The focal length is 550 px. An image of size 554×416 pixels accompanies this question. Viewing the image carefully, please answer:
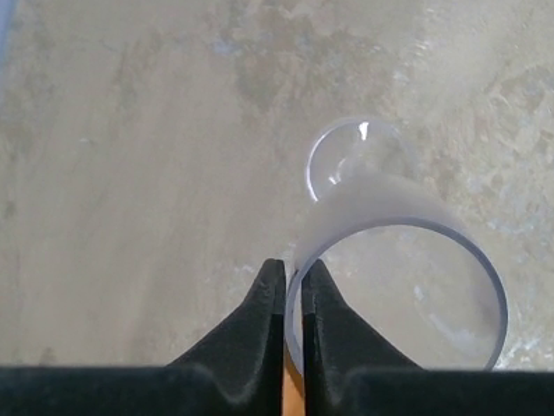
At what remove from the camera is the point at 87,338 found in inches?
21.14

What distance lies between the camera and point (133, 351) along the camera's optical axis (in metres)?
0.51

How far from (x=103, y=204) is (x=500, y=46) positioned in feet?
1.18

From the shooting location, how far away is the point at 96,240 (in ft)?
1.71

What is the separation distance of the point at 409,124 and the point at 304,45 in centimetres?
9.8

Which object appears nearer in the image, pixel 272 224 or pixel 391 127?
pixel 391 127

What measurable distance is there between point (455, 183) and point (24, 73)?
17.27 inches

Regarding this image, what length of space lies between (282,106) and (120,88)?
16.7 centimetres

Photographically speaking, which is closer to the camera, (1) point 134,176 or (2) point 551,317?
(2) point 551,317

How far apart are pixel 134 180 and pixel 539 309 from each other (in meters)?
0.34

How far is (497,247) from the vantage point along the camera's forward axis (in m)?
0.34

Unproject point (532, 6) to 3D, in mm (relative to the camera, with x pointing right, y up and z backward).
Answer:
(152, 120, -319)

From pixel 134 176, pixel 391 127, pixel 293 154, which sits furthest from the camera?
pixel 134 176

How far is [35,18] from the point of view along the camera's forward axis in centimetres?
54.3

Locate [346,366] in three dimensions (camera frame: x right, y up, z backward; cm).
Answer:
(1.0, -2.3, -7.8)

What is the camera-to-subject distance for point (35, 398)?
0.113 feet

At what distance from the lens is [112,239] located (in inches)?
20.06

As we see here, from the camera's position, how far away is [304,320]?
10.1 cm

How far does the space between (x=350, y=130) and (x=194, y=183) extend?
144 millimetres

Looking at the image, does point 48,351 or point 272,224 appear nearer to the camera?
point 272,224

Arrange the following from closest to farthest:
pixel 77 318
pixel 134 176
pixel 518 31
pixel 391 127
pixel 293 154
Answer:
pixel 518 31, pixel 391 127, pixel 293 154, pixel 134 176, pixel 77 318

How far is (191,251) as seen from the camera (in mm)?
464

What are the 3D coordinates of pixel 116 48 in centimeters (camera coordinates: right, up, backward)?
(-14.1, 14.1, -49.1)
